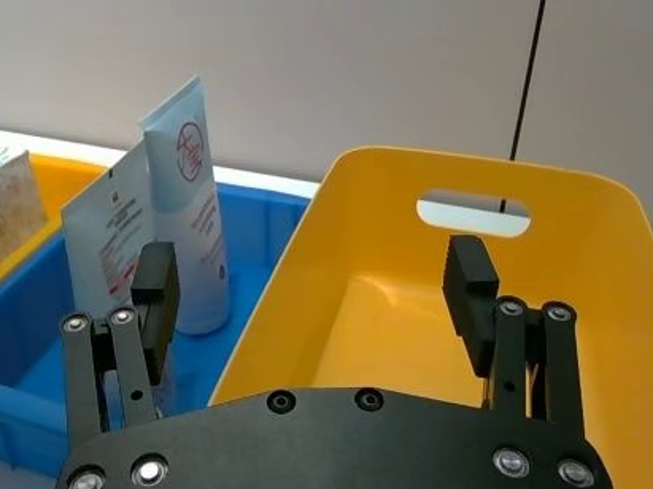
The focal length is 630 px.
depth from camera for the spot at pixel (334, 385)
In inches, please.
16.5 inches.
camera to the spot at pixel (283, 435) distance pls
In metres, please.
0.119 metres.
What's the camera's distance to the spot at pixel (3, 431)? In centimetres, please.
32.9 centimetres.
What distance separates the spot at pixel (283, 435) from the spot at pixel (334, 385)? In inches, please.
12.0 inches.
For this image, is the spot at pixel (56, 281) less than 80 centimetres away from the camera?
Yes.
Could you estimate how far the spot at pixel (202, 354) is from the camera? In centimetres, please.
42.4 centimetres.
